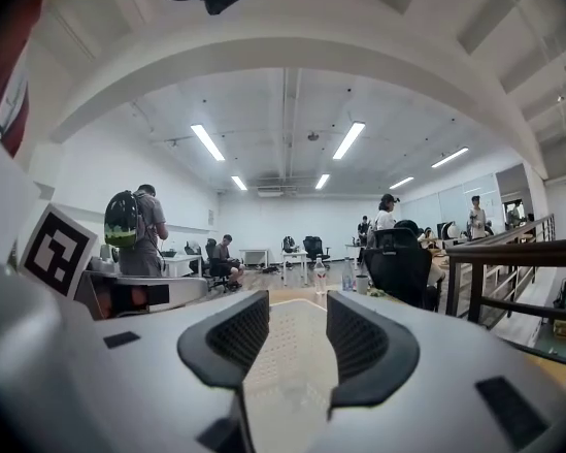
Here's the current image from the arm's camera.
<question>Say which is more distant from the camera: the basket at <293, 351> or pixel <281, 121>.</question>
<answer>pixel <281, 121></answer>
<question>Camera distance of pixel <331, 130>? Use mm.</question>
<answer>3243</answer>
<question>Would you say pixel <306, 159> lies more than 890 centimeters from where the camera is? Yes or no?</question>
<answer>no</answer>
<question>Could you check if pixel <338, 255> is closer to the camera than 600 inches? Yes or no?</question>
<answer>yes</answer>
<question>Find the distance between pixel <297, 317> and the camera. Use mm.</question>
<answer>365</answer>
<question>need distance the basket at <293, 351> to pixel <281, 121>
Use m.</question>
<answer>3.51</answer>
